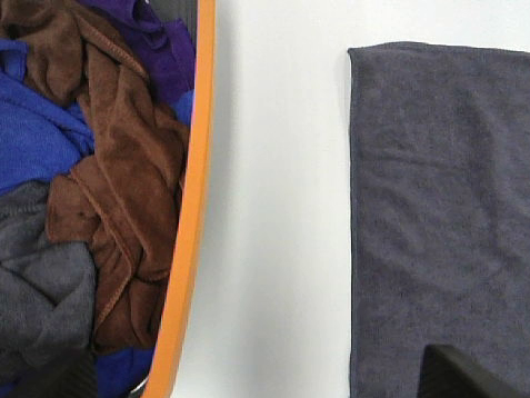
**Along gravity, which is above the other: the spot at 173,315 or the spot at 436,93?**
The spot at 173,315

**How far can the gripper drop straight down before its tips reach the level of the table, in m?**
0.323 m

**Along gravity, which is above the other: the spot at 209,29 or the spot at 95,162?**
The spot at 209,29

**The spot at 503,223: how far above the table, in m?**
0.000 m

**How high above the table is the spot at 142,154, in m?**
0.081 m

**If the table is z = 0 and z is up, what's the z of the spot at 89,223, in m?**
0.070 m

